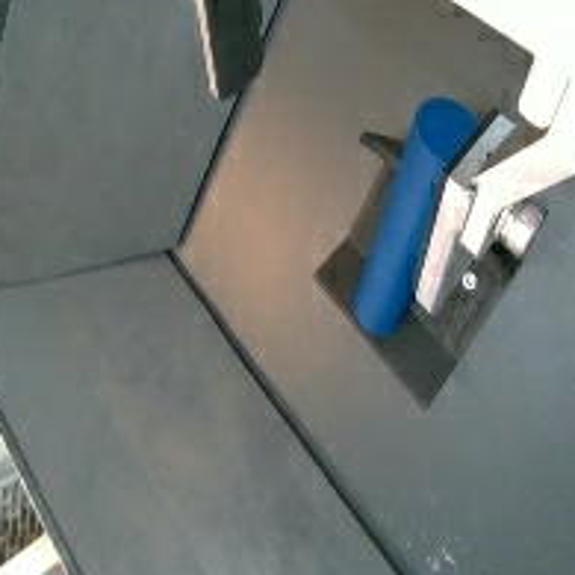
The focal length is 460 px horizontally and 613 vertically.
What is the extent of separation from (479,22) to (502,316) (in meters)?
0.167

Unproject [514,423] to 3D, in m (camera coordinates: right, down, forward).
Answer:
(0.174, 0.078, 0.349)

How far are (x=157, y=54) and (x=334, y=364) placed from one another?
0.884 ft

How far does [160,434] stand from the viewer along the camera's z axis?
453mm

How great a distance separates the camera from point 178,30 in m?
0.413

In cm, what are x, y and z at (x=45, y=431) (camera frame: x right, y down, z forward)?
(-23.4, 10.5, 45.7)

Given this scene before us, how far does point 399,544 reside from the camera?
0.412 m

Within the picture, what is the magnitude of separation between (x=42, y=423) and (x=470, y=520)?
0.399 metres

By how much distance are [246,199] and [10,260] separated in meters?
0.265

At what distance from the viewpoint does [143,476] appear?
441 millimetres

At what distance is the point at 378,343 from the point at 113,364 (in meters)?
0.276

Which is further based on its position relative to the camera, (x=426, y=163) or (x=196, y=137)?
(x=196, y=137)

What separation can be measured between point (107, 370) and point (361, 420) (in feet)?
0.844

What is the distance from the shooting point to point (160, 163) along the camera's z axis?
1.533 feet

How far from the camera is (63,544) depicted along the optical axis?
1.406 feet

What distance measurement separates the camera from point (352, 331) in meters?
0.413

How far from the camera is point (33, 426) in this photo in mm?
459

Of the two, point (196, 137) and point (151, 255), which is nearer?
point (196, 137)

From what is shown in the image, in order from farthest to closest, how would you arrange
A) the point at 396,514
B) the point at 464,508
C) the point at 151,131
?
the point at 151,131 → the point at 396,514 → the point at 464,508

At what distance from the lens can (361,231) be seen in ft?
1.281

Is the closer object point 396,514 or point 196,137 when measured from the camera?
point 396,514

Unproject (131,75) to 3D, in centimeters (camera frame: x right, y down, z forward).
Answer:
(-14.6, -14.9, 42.7)

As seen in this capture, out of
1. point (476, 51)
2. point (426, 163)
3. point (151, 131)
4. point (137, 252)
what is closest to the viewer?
point (426, 163)
